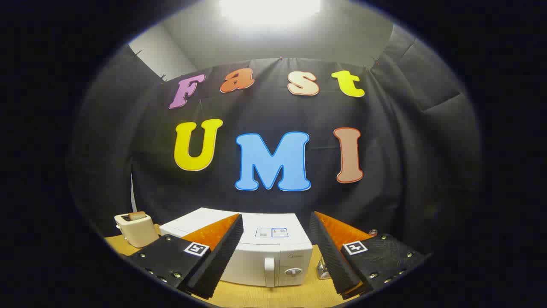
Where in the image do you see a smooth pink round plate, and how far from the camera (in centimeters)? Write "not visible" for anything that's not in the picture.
not visible

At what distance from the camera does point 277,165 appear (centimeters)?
57.7 cm

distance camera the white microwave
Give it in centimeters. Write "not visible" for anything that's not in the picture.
24.0 cm

